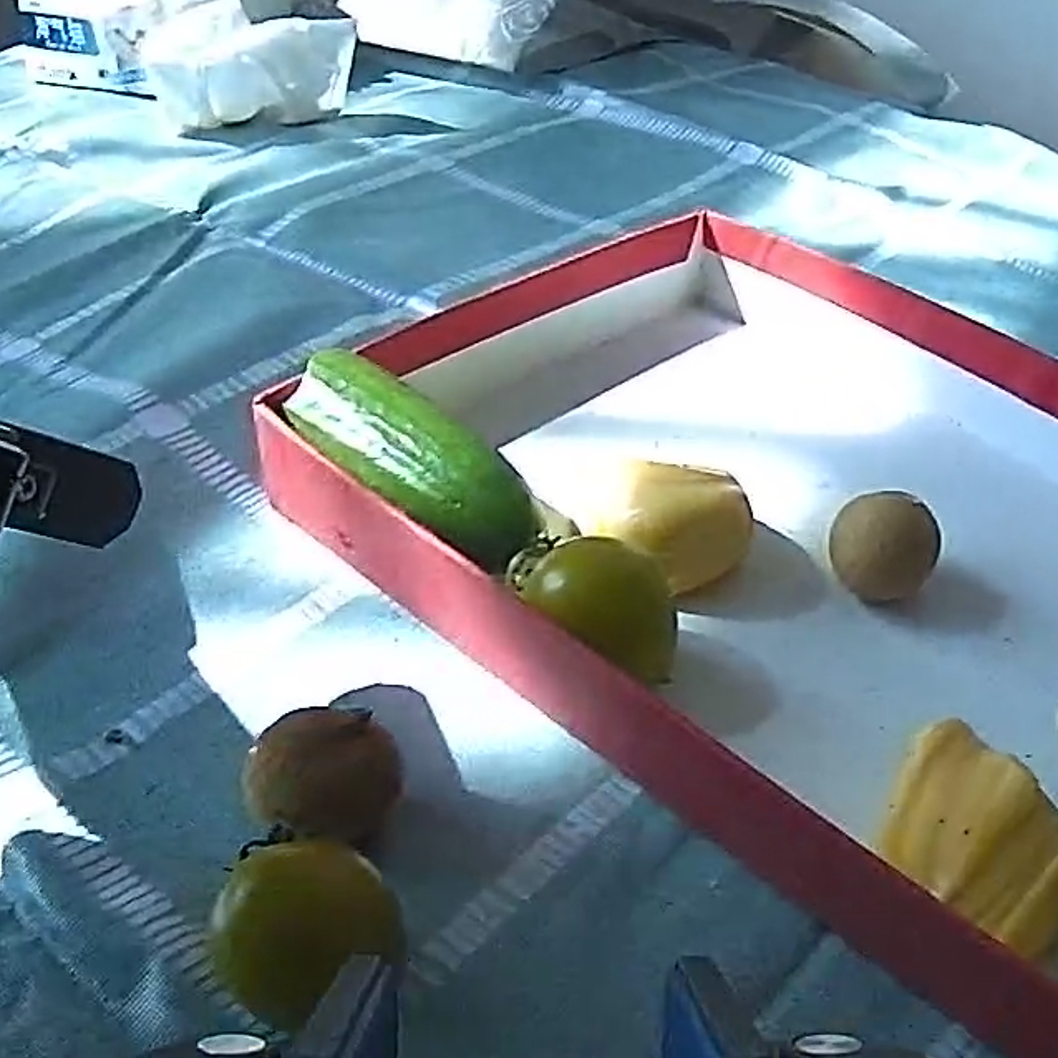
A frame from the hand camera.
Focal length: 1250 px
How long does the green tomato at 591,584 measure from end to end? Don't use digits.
Three centimetres
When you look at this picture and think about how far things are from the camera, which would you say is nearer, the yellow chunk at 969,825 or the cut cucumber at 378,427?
The yellow chunk
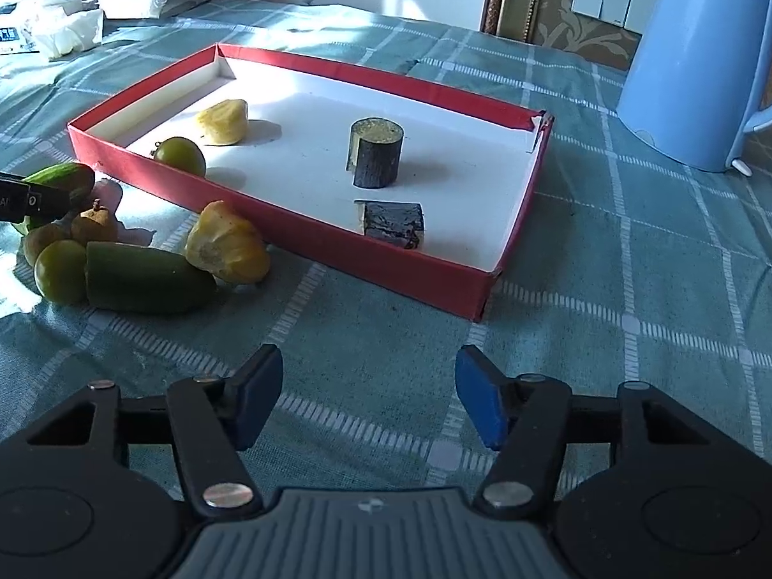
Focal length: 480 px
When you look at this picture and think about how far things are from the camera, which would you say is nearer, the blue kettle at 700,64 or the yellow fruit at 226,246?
The yellow fruit
